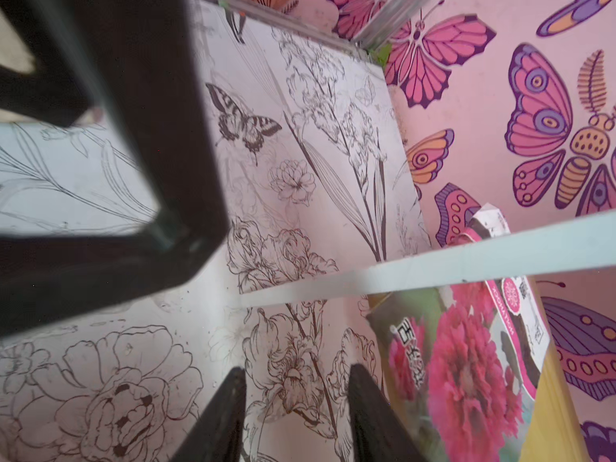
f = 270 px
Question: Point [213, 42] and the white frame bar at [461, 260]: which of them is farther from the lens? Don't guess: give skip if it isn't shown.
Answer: Point [213, 42].

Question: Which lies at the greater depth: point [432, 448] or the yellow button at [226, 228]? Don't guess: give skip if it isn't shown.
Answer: skip

